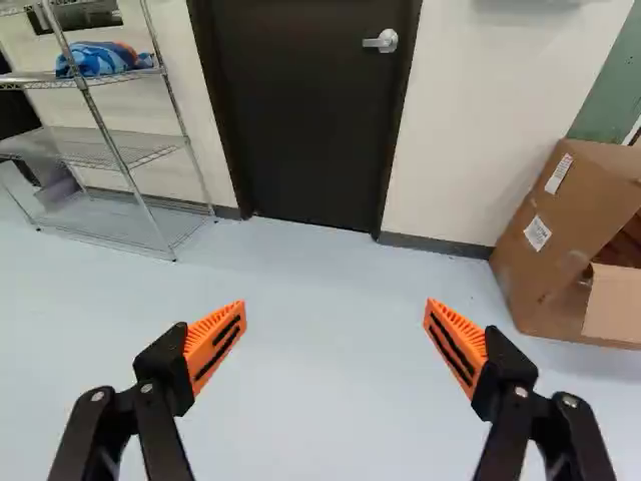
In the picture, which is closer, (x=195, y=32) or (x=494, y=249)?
(x=195, y=32)

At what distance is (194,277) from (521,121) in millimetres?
1641

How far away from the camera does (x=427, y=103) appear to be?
994 millimetres

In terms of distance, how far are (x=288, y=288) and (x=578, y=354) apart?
4.195 feet

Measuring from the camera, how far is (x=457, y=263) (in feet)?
4.43

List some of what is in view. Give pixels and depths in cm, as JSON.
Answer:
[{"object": "dark door", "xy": [310, 121], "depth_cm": 123.1}]

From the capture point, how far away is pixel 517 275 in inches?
41.89

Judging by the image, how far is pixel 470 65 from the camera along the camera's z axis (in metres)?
0.88

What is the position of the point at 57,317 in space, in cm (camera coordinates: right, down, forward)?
(-122.8, 29.7, 103.7)

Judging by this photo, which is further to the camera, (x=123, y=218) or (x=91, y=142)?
(x=123, y=218)

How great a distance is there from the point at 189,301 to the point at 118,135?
3.552 ft

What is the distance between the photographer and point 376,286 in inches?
47.73

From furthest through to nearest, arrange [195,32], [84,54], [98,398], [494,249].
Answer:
[494,249]
[195,32]
[84,54]
[98,398]

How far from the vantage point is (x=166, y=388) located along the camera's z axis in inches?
4.20

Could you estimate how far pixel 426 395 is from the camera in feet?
2.74

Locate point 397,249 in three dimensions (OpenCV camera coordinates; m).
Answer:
(0.408, -0.015, 1.438)

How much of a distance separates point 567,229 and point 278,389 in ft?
3.81

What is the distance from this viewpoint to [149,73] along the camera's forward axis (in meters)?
0.97
